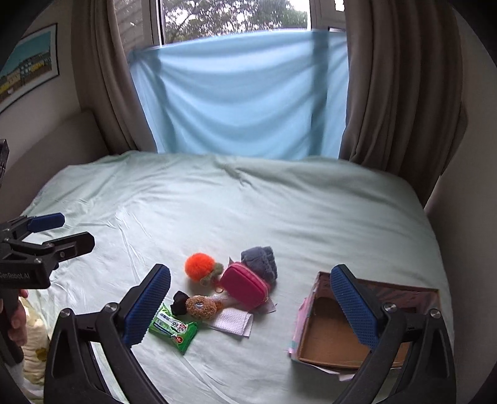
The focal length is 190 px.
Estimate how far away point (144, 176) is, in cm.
74.1
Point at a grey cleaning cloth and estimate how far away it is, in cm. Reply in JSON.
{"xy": [259, 258], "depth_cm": 37.2}
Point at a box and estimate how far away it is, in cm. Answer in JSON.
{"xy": [325, 342], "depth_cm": 27.9}
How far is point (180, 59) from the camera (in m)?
0.697
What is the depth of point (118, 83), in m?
0.703
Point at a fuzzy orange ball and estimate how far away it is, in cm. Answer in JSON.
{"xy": [199, 264], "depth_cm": 37.7}
